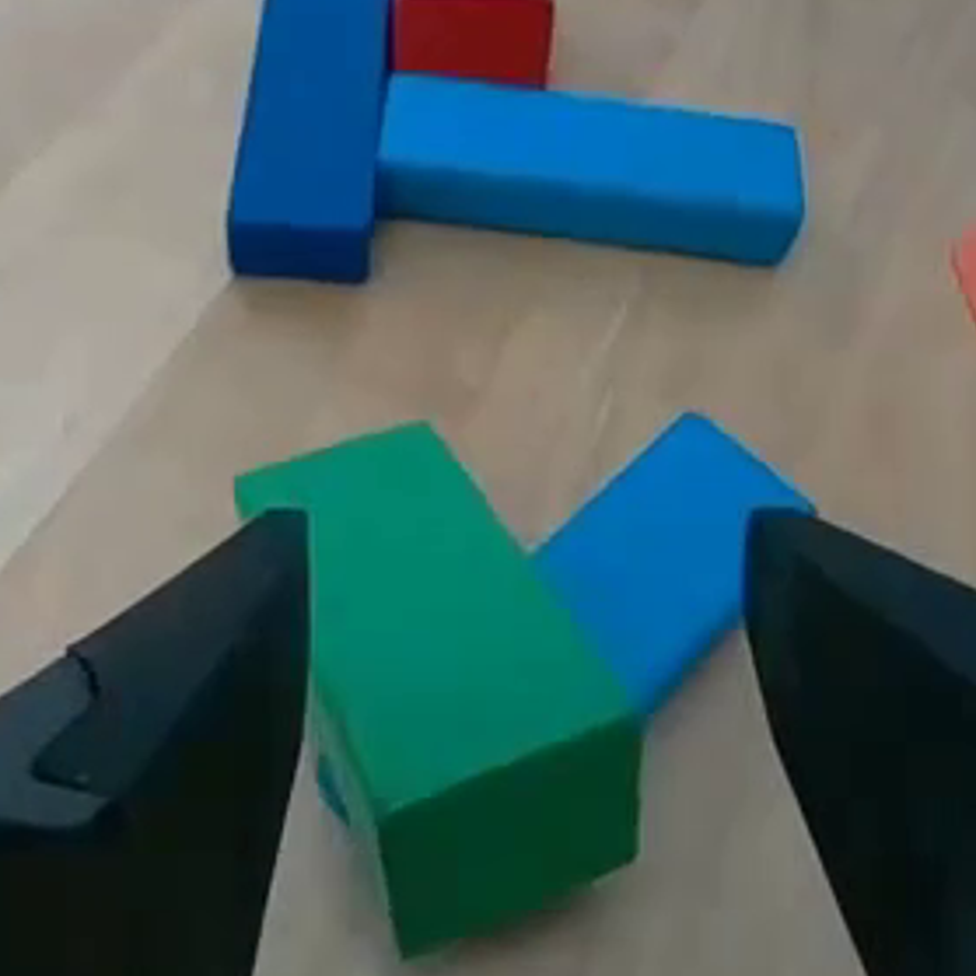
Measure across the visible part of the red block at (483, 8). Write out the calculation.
Real size ≈ 2.9 cm
Edge pixels: (397, 8), (550, 8)
Apparent size = 550 − 397 = 153 px
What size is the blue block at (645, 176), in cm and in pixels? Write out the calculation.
Real size ≈ 7.5 cm
Edge pixels: (383, 142), (803, 197)
Apparent size = √((803 − 383)² + (197 − 142)²) = 424 px
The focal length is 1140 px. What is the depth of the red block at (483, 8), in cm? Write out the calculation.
Depth = focal length × real size / apparent size = 1140 × 2.9 / 153 = 21.6 cm
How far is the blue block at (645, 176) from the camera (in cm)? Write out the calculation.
Depth = focal length × real size / apparent size = 1140 × 7.5 / 424 = 20.2 cm
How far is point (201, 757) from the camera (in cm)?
7.2
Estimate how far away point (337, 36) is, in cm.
21.5
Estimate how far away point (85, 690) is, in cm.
6.9
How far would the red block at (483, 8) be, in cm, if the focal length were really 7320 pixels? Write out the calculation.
Depth = focal length × real size / apparent size = 7320 × 2.9 / 153 = 138.7 cm
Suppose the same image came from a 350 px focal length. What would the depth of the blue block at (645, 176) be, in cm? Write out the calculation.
Depth = focal length × real size / apparent size = 350 × 7.5 / 424 = 6.2 cm
